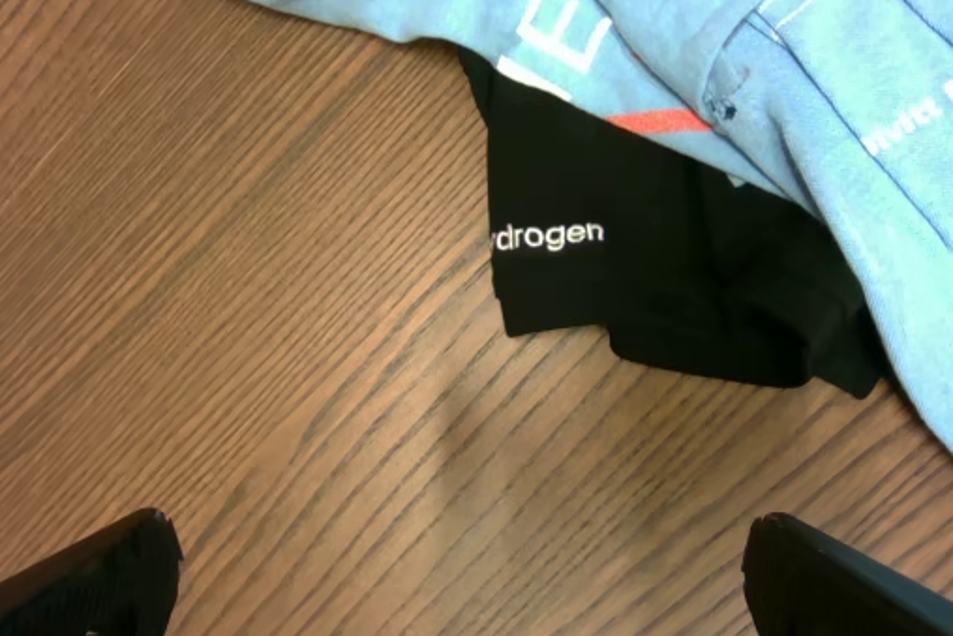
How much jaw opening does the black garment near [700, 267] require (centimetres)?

7.0 centimetres

